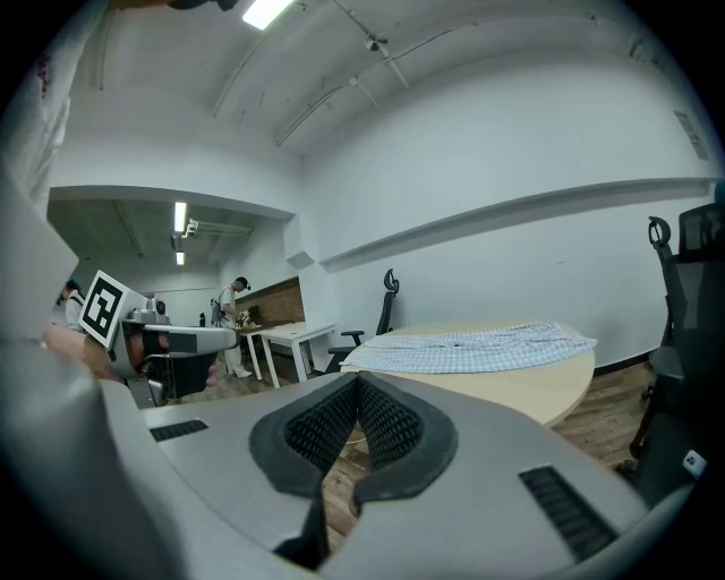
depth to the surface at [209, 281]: 495.1cm
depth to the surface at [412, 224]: 137.7cm
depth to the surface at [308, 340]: 222.5cm
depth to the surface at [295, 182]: 204.6cm
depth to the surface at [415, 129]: 127.1cm
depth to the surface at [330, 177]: 190.2cm
